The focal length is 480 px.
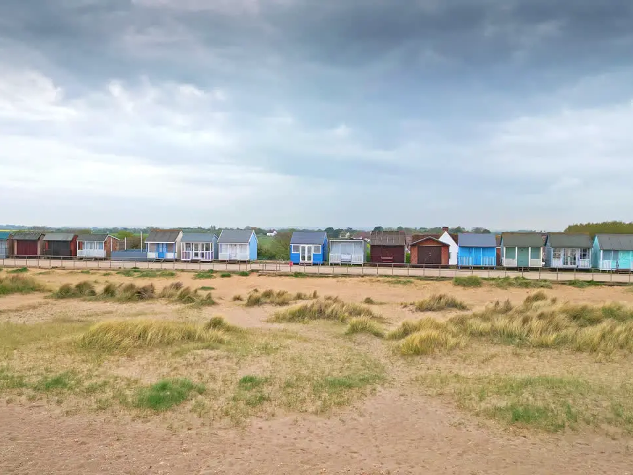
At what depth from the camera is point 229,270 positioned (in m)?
40.8

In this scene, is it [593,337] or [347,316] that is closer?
[593,337]

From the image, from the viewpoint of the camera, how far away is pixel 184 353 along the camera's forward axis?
11.7 metres

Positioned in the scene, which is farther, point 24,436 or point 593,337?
point 593,337

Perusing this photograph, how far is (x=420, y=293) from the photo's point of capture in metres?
28.9

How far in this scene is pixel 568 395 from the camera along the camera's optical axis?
9361 millimetres

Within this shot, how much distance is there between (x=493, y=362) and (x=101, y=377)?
9.03 metres

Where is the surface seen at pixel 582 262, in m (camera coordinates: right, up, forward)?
(23.70, -2.24, 44.59)

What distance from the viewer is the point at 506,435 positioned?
7.57m

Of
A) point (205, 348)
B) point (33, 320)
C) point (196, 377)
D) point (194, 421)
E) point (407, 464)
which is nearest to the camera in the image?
point (407, 464)

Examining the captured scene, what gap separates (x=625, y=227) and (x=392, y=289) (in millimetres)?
59558

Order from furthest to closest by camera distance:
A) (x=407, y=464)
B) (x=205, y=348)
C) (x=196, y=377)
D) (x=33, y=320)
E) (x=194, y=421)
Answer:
(x=33, y=320), (x=205, y=348), (x=196, y=377), (x=194, y=421), (x=407, y=464)

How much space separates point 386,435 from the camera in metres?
7.47

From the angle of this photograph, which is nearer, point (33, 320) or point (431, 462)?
point (431, 462)

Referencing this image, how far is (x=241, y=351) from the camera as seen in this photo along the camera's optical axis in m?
12.1

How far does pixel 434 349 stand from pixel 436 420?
4.69 meters

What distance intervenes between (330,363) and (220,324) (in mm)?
4856

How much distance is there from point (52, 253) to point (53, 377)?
47710mm

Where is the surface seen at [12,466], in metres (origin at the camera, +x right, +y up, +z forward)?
(-3.93, -2.95, 5.90)

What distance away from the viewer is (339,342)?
14112 mm

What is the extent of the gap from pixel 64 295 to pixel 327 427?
62.8ft

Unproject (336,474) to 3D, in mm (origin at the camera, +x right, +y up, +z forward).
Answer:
(248, -3034, 6157)

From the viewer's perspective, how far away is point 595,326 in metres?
15.0
